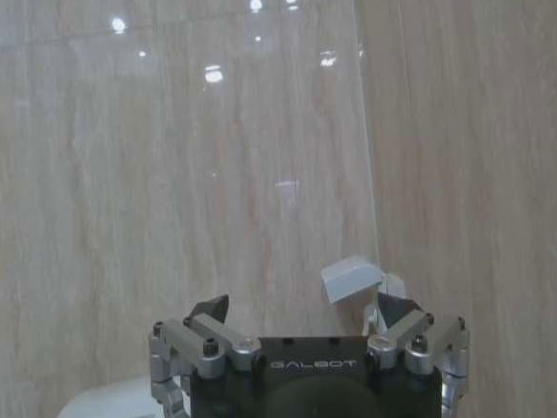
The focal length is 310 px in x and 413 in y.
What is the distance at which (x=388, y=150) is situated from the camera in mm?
609

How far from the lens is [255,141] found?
2.452ft

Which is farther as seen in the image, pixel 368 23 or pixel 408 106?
pixel 368 23

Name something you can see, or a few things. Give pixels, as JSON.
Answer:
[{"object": "small white wall box", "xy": [351, 279]}]

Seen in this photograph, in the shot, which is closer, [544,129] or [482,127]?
[544,129]

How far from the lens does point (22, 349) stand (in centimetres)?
74.6

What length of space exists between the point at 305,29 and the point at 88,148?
56.6 centimetres

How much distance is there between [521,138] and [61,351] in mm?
910

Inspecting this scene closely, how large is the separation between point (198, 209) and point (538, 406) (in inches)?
25.53

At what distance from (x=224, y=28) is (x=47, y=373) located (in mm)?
736

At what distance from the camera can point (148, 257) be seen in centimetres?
74.4

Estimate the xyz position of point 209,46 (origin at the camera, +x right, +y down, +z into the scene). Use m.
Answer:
(-0.167, -0.297, 0.770)

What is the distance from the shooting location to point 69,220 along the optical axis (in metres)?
0.76

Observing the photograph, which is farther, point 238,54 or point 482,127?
point 238,54

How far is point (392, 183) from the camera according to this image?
60.6cm

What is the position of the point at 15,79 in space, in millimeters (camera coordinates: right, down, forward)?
(-639, -238, 789)

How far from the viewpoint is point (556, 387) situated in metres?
0.26

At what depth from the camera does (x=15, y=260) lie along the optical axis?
76.1 centimetres
